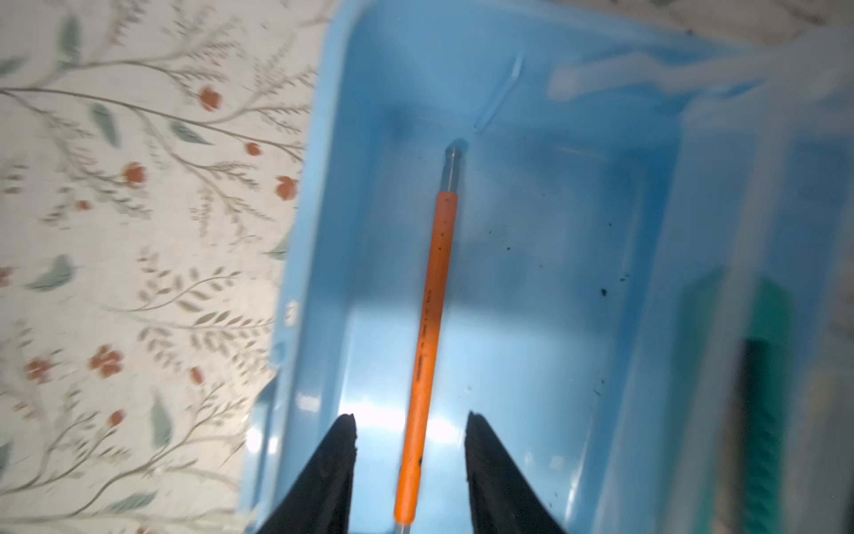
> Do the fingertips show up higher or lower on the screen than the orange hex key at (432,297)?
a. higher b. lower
b
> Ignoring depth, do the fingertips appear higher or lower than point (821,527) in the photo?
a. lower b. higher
b
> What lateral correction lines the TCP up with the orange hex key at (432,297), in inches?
0.5 in right
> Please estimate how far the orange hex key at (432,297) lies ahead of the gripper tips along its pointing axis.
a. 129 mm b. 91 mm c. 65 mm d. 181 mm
c
